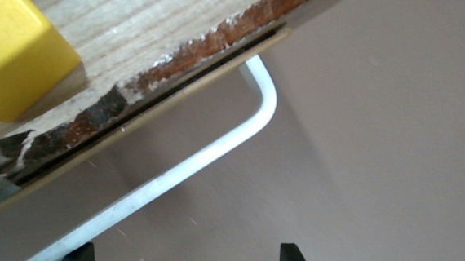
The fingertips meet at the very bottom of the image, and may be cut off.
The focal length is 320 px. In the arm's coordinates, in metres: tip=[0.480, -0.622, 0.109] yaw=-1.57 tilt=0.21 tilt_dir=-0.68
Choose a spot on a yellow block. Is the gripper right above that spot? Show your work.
Yellow block: at (5, 55)
Where the gripper would land: (177, 220)
Offset right in the image ≈ -0.062 m
Offset up in the image ≈ 0.086 m
Image right, in the arm's axes = (cos(yaw), sin(yaw)) = (cos(-1.57), sin(-1.57)) = (0.001, -1.000)
Image up, in the arm's axes = (-sin(yaw), cos(yaw)) = (1.000, 0.001)
Move = offset right × image right + offset up × image up = -0.062 × (0.001, -1.000) + 0.086 × (1.000, 0.001) = (0.086, 0.062) m
Target = tip + move = (0.480, -0.622) + (0.086, 0.062) = (0.566, -0.560) m
Distance to move = √(0.086² + 0.062²) = 0.106 m
Lined up (within 0.02 m)? 0.106 ≥ 0.02, so no
